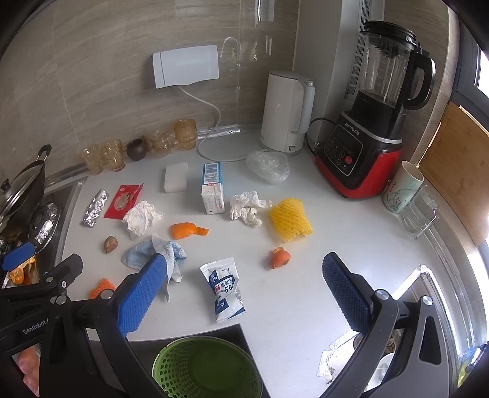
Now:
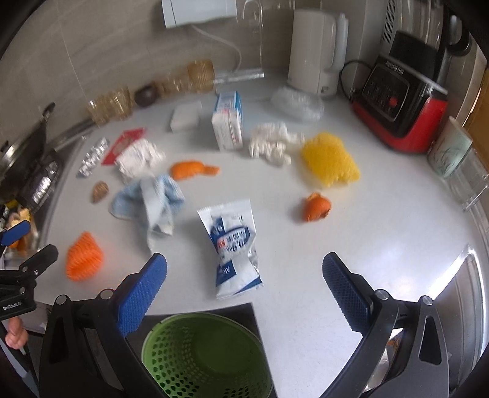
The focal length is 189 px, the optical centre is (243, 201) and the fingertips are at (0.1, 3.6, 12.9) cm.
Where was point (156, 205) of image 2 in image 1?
[170, 263]
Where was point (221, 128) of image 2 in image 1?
[208, 199]
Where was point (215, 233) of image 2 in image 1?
[212, 281]
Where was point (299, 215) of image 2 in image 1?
[267, 264]
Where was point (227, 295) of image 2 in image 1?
[223, 320]
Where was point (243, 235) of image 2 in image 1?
[231, 281]
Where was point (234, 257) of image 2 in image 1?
[227, 296]
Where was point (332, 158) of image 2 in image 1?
[291, 221]
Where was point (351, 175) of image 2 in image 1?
[305, 232]
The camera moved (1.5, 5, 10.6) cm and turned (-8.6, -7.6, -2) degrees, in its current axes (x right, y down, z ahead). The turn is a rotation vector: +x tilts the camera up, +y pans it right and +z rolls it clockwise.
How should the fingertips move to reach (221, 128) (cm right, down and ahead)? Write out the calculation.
In image 1: (208, 199)
Lens distortion: too large to triangulate
Estimated depth ≈ 27.4 cm
Right of the camera ≈ -3.4 cm
Down from the camera ≈ -11.3 cm
From the fingertips = (right, down, depth) - fingertips = (-3.4, -11.3, 27.4) - (0.1, 3.6, 12.9) = (-3.5, -14.9, 14.5) cm
If I closed now, would that point be between the fingertips? no
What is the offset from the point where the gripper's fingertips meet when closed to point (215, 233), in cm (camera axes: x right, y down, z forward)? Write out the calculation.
In image 1: (212, 281)
Lens distortion: too large to triangulate
Estimated depth ≈ 19.9 cm
Right of the camera ≈ -3.1 cm
Down from the camera ≈ 3.4 cm
From the fingertips = (right, down, depth) - fingertips = (-3.1, 3.4, 19.9) - (0.1, 3.6, 12.9) = (-3.2, -0.2, 7.0) cm
If I closed now, would that point be between the fingertips? no
